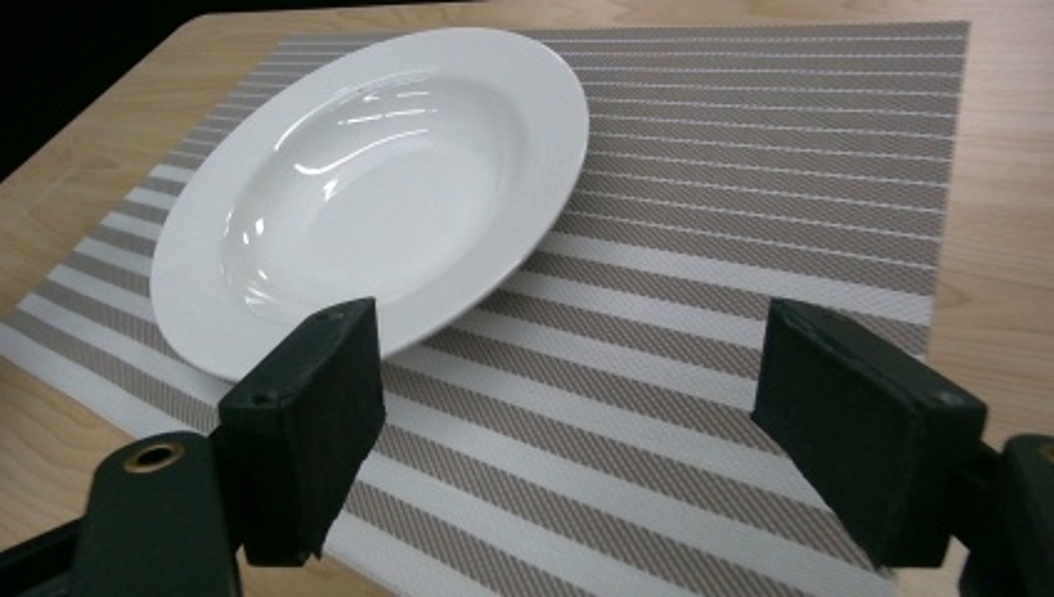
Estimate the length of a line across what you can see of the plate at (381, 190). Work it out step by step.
Physical span ≈ 20.2 cm
Opposite edges: (166, 339), (569, 70)
Apparent span = √((569 − 166)² + (339 − 70)²) = 485 px
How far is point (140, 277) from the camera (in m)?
0.31
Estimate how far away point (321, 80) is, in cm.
29.9
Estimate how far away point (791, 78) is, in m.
0.25
